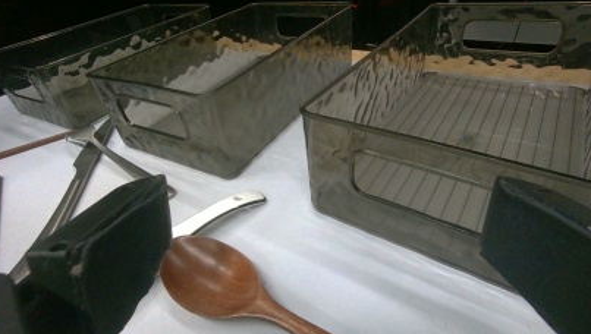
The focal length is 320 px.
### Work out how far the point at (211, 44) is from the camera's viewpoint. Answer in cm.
About 40.1 centimetres

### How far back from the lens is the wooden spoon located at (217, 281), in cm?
About 16.9 centimetres

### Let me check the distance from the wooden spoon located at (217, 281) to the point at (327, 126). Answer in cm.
About 10.1 centimetres

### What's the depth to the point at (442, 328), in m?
About 0.153 metres

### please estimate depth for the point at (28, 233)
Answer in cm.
About 23.6 centimetres

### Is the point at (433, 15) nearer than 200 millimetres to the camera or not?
No

